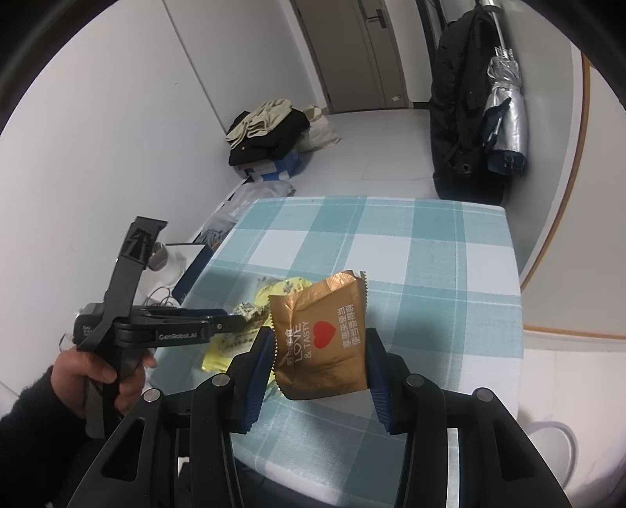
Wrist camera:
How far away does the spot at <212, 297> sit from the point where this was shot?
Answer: The distance between the camera and the spot at <212, 297> comes out to 12.5 inches.
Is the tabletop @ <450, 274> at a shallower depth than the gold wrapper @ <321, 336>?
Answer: no
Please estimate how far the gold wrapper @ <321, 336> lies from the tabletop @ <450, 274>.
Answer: Straight-line distance, the gold wrapper @ <321, 336> to the tabletop @ <450, 274>: 7.5 inches.
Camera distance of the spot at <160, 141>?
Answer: The spot at <160, 141> lies at roughly 32.3 inches from the camera.
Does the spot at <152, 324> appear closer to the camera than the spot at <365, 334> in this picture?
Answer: no
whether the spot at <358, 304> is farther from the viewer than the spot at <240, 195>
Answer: no
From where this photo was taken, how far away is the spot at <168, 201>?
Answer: From where the picture was taken, the spot at <168, 201> is about 37.1 inches away.
